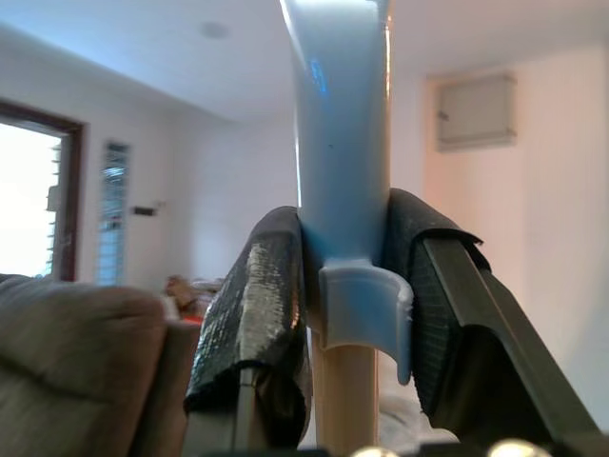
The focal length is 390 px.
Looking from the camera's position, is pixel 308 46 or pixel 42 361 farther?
pixel 42 361

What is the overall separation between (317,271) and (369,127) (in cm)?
3.2

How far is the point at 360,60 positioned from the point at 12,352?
43.93 inches

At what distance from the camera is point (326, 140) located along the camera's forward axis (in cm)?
7.9

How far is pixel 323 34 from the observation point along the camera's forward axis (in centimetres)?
7.6

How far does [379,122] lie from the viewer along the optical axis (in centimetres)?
7.8

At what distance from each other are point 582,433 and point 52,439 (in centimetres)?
105.2

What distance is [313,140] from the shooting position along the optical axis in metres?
0.079

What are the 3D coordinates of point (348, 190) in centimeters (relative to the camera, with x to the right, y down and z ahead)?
(0.9, -0.7, 8.1)

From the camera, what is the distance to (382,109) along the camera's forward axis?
7.8cm

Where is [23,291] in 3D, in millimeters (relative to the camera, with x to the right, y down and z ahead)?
(-732, 177, 992)

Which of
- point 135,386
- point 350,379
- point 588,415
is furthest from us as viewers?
point 135,386

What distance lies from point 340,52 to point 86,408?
3.265ft

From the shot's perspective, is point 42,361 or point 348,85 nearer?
point 348,85

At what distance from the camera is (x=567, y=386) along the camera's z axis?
0.075 metres

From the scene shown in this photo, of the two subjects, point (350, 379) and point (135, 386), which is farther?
point (135, 386)

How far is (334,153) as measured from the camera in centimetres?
7.9

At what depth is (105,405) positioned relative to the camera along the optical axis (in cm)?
83.0

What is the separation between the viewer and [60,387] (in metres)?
0.849

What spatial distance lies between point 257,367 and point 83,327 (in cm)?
95.9

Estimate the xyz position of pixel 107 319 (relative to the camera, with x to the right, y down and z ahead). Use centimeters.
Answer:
(-45.6, 22.0, 87.7)

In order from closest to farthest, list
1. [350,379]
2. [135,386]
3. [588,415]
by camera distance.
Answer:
[588,415] → [350,379] → [135,386]

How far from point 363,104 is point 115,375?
3.107 feet
